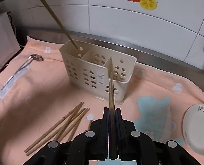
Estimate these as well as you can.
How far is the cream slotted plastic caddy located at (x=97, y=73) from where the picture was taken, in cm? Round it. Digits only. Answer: 28
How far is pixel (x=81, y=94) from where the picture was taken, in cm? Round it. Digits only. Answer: 38
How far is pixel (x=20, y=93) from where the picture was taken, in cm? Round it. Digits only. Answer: 37
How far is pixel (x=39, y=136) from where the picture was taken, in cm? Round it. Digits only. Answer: 29
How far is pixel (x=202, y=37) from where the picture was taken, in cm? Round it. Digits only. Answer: 22
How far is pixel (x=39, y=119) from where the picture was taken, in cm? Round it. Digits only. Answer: 32
